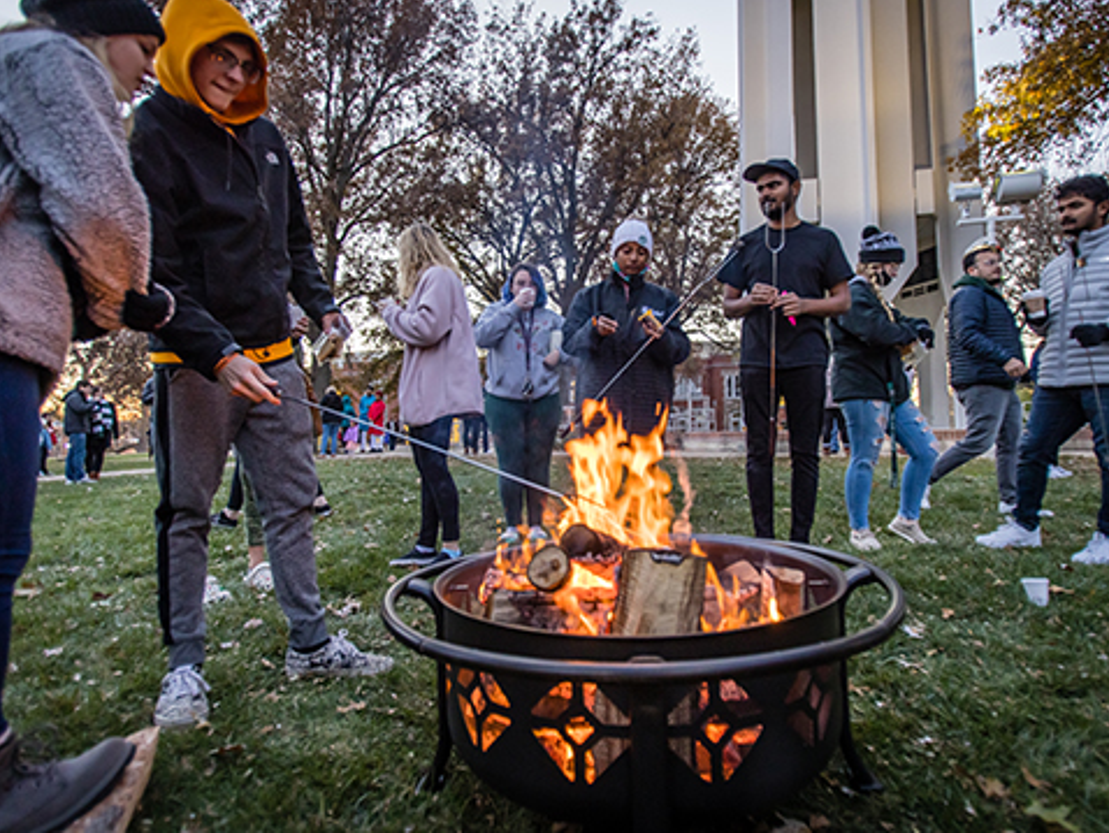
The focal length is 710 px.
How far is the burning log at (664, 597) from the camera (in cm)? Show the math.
Edge pixels: (616, 596), (704, 596)
Real span: about 21.5 cm
Span in the image = 704 - 616 = 88 px
Distance from the camera = focal length * real span / span in the image = 710 * 21.5 / 88 = 173.5 cm
